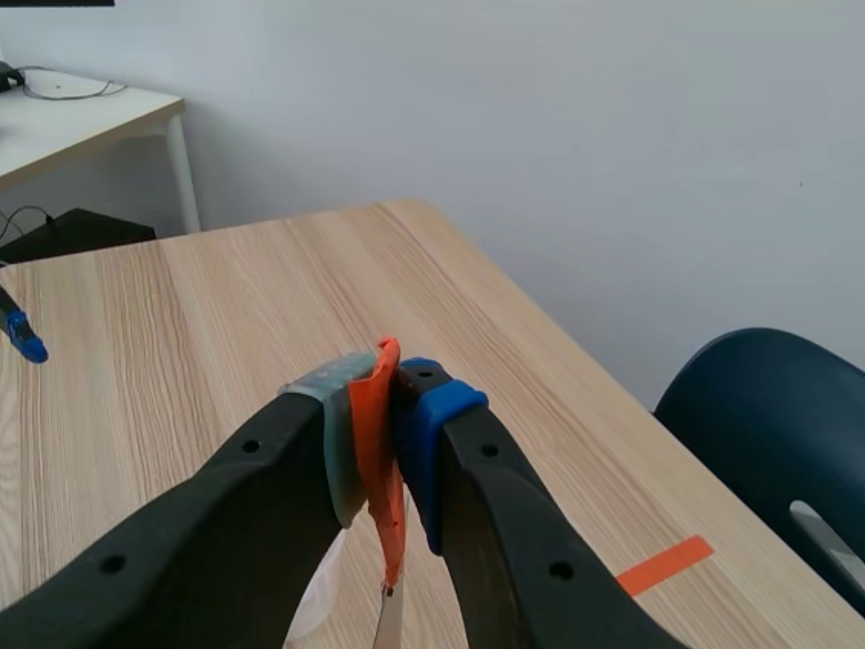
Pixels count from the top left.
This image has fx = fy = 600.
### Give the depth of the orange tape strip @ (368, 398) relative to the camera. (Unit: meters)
about 0.111 metres

